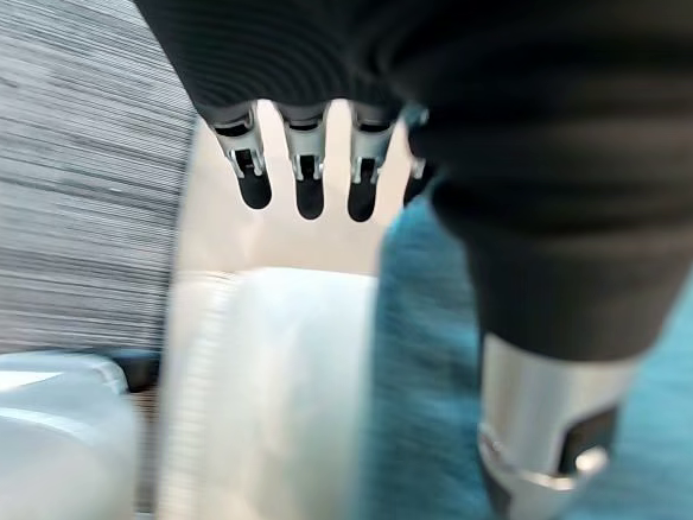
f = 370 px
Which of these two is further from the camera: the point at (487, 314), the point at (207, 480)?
the point at (207, 480)

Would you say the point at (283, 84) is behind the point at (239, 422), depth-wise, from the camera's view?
no

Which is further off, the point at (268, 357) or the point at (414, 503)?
the point at (268, 357)

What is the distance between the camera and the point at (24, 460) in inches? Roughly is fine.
8 inches

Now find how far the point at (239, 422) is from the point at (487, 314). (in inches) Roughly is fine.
8 inches

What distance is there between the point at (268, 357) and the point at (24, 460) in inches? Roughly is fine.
5 inches

